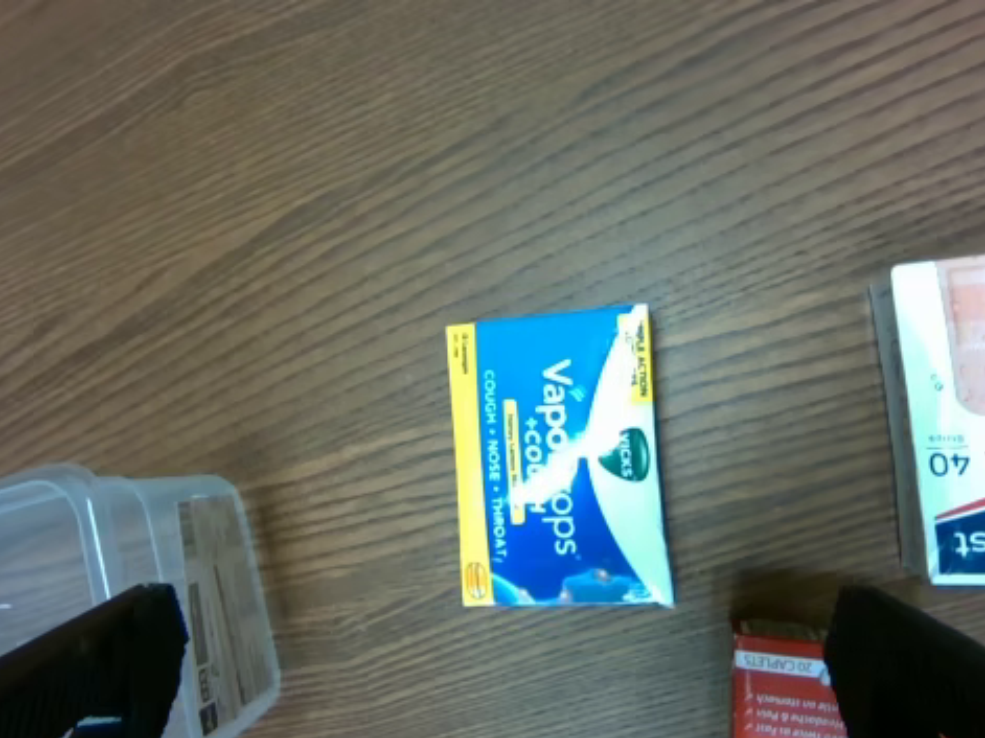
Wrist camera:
1. How far should the end effector advance along its axis to be level with the blue box seen at column 555, row 463, in centimeters? A rough figure will do. Just the number.
15
2. For alignment with the blue box seen at column 555, row 463, is a rightward move of the end effector required?
yes
